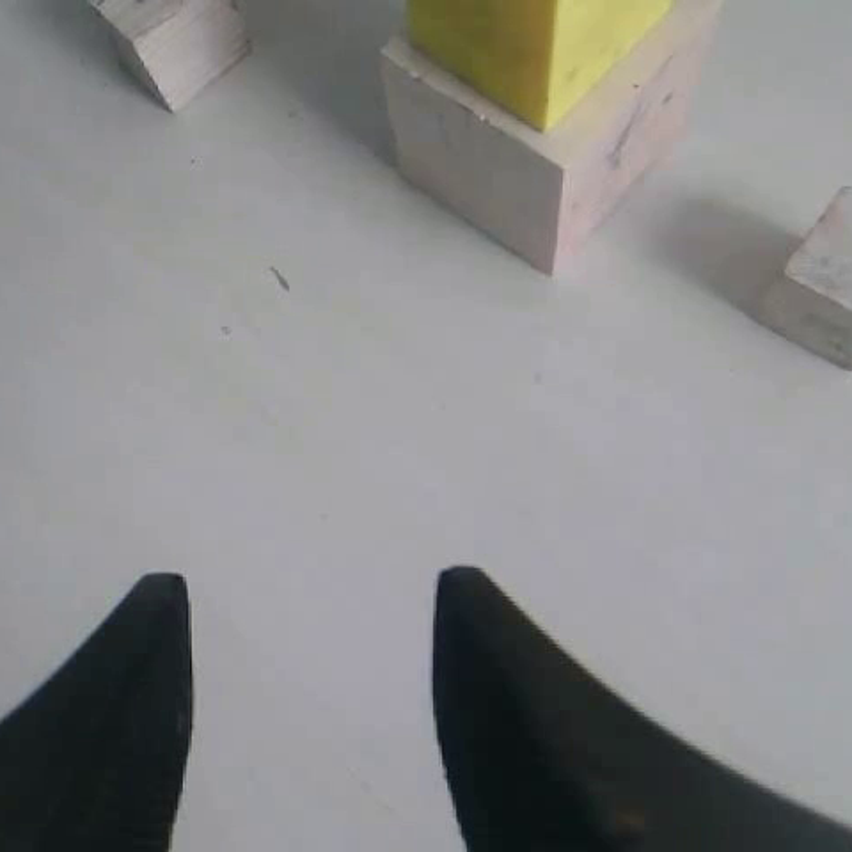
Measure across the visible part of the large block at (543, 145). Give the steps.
True size ≈ 11.0 cm
Endpoints: (400, 165), (683, 127)
Apparent size = √((683 − 400)² + (165 − 127)²) = 286 px
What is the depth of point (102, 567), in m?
0.356
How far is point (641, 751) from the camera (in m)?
0.074
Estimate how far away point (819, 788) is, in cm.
27.6
